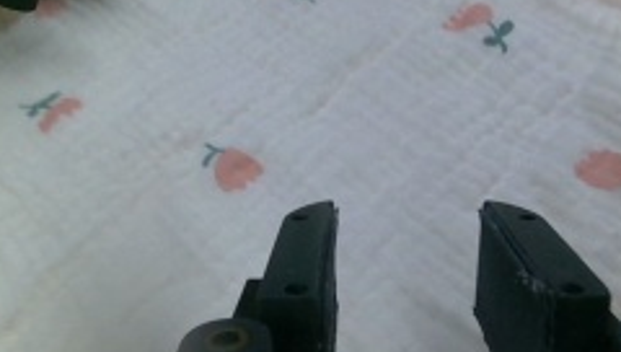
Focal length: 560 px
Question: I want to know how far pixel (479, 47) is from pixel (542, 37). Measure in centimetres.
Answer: 2.1 centimetres

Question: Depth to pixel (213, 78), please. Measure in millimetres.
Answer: 213 millimetres

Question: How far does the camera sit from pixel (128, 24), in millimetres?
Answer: 248 millimetres

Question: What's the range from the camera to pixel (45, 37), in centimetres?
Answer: 25.8 centimetres

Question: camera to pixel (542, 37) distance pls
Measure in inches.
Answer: 7.3 inches

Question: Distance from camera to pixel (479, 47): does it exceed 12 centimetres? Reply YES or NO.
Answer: YES

